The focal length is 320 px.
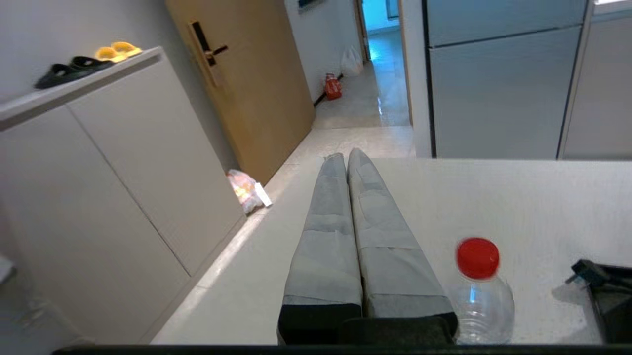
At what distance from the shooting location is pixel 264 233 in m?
0.670

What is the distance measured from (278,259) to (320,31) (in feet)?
11.076

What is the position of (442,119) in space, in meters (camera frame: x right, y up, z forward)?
(0.758, 0.388, 1.980)

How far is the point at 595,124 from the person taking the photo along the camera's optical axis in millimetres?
1725

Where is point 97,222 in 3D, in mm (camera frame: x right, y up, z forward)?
(-899, -164, 1292)

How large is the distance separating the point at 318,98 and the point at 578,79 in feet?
8.194

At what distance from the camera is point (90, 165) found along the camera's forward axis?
126.6 centimetres

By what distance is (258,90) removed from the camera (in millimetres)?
2471

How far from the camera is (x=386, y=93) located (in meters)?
3.373

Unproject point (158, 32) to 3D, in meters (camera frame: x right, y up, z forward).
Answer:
(-0.877, 0.819, 1.742)

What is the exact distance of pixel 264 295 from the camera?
543 mm

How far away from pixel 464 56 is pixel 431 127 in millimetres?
456

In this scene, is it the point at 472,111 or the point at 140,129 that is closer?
the point at 140,129

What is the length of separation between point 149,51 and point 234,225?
3.494 ft

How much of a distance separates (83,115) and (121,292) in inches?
29.72

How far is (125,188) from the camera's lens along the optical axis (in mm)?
1391

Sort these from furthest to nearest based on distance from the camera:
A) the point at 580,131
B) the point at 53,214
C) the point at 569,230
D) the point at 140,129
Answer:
1. the point at 580,131
2. the point at 140,129
3. the point at 53,214
4. the point at 569,230

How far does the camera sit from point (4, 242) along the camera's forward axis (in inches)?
40.24

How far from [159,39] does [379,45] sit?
3339 mm

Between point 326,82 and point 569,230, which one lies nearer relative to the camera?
point 569,230

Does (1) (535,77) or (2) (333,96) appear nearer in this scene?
(1) (535,77)

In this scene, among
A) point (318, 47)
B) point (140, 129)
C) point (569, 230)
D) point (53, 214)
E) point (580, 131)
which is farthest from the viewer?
point (318, 47)

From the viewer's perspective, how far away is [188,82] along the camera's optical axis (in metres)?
1.878
